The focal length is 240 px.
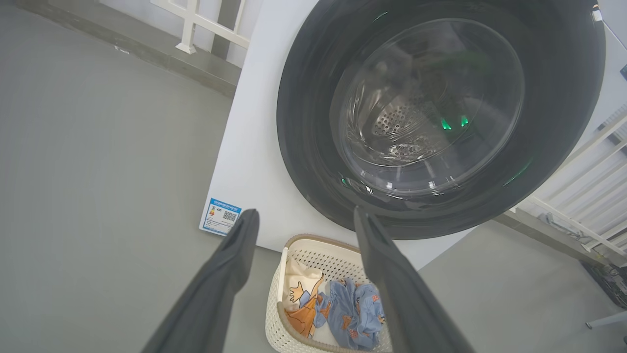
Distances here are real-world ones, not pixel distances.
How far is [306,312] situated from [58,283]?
16.69 inches

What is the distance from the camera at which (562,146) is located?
0.365 metres

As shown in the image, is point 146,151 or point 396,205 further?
point 146,151

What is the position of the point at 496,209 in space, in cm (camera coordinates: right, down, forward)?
(33.7, 7.1, 44.2)

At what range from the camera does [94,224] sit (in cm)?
47.0

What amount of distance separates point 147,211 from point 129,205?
40 millimetres

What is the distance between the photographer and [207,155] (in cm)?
75.7

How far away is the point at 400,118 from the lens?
44.0cm

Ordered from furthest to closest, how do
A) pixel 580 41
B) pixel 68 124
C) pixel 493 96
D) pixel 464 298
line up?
1. pixel 464 298
2. pixel 68 124
3. pixel 493 96
4. pixel 580 41

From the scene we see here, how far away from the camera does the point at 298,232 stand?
551 mm

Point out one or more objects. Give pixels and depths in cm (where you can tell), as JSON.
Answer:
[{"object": "door", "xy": [441, 113], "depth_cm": 42.8}, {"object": "low kerb", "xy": [147, 54]}]

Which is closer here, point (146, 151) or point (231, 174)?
point (231, 174)

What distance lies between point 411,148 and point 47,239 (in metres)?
0.695

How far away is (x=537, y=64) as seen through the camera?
0.334 metres

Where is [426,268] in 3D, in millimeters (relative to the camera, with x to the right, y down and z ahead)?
(391, 338, 835)

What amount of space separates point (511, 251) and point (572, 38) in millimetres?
1318

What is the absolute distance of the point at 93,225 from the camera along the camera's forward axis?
46.7cm

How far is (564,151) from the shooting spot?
367 mm
